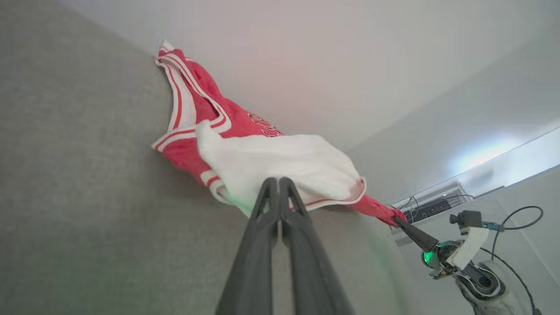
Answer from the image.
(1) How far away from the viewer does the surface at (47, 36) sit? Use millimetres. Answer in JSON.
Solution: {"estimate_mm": 186}
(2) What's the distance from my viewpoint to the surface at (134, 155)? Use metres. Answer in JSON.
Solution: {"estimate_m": 0.183}
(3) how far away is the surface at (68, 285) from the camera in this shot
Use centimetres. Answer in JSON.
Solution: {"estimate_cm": 11.0}
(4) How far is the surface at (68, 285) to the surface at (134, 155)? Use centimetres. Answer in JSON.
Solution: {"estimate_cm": 10.1}
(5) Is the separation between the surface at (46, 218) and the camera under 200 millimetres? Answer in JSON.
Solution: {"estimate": true}
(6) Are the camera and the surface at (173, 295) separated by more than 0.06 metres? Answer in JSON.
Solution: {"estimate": true}
